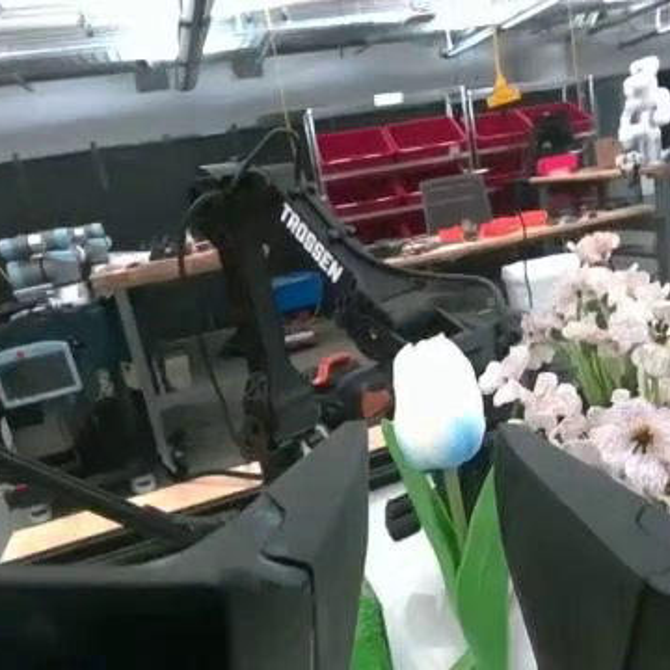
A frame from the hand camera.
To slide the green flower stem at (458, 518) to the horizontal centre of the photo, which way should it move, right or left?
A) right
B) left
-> B)
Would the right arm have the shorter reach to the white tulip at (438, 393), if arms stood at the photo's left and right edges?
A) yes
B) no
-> A)
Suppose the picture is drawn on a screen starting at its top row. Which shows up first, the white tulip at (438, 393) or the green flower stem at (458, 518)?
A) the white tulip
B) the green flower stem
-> A)
